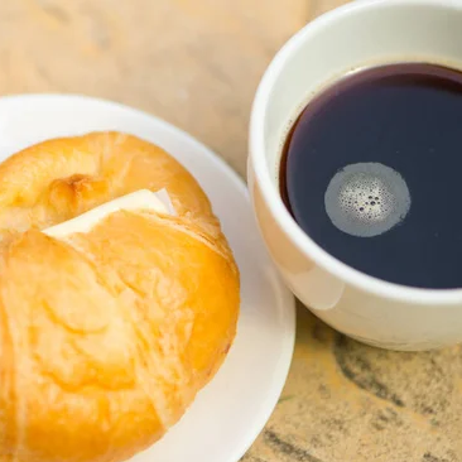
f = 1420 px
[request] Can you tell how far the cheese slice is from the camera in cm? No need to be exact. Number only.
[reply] 39
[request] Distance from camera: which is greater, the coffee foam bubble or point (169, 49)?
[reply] point (169, 49)
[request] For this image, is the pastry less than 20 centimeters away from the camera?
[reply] no
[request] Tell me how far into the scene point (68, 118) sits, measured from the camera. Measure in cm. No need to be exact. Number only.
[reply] 45
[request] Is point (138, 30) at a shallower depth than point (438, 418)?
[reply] no
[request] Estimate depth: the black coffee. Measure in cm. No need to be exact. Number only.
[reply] 40
